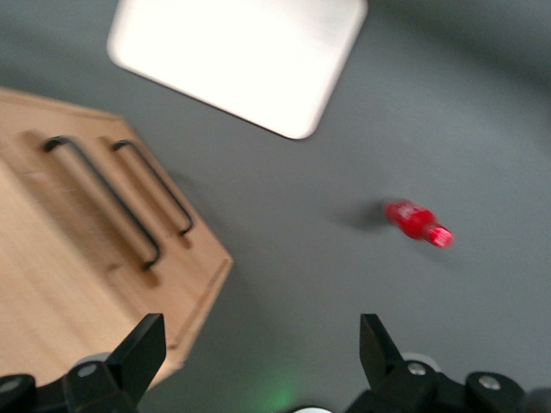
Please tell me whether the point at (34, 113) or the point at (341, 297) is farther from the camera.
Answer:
point at (341, 297)
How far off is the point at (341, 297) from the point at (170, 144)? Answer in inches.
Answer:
17.5
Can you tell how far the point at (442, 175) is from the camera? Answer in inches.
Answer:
24.1
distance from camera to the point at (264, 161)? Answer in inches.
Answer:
24.3
